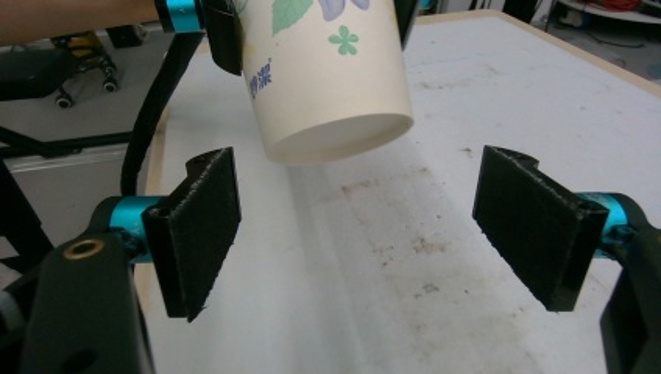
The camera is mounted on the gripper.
Relative to the camera, the spot at (491,281) sits at a depth of 20.5 cm.
Ranking the spot at (349,209) and the spot at (585,30) by depth, the farther comes out as the spot at (585,30).
Looking through the camera, the spot at (364,142) is about 12.4 cm away.
The range from the camera to the spot at (251,222) is 24.3 cm.
The spot at (426,108) sits 34.9 cm from the camera.
By my estimate, the spot at (312,112) is 10.0 cm from the camera.
